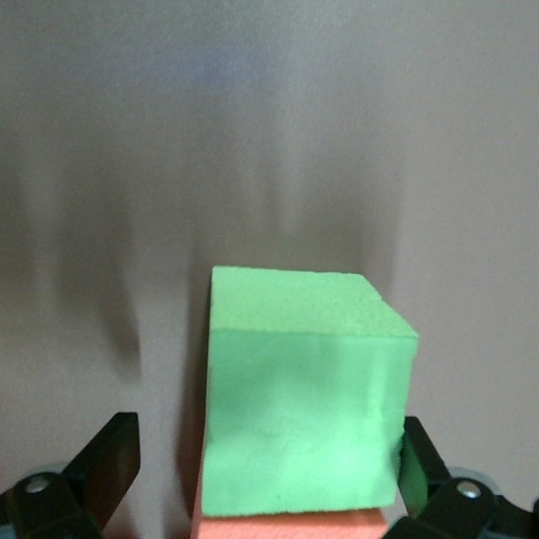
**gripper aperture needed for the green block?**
Roughly 5.9 cm.

